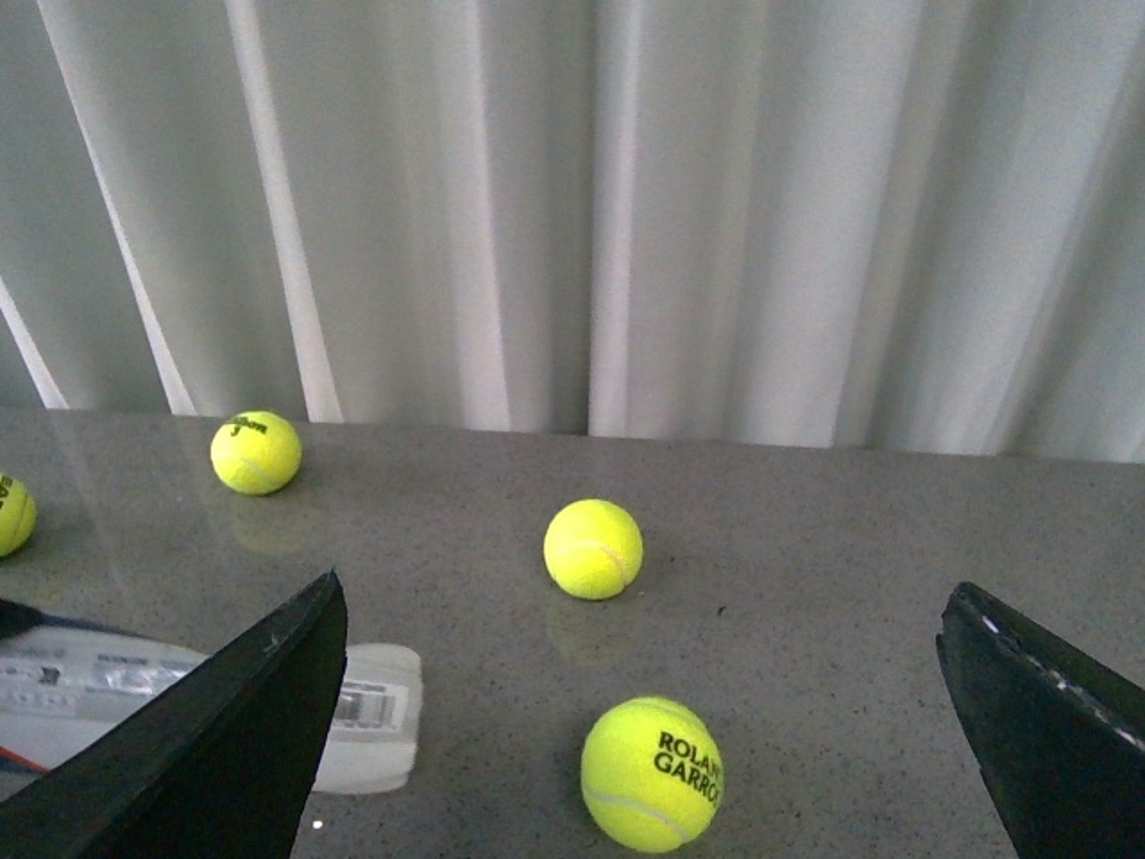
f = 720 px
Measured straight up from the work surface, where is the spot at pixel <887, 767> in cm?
0.0
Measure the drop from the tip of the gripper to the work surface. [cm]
27.6
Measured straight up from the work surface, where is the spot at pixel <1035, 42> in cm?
34.2
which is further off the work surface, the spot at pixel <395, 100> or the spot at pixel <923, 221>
spot at pixel <395, 100>
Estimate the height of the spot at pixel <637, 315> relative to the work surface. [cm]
13.0
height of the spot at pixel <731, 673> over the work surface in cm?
0.0
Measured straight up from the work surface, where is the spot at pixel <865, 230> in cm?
21.1
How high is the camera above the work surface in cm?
34.5
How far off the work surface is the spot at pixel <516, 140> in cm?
27.0
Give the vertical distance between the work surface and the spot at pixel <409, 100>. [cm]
29.7
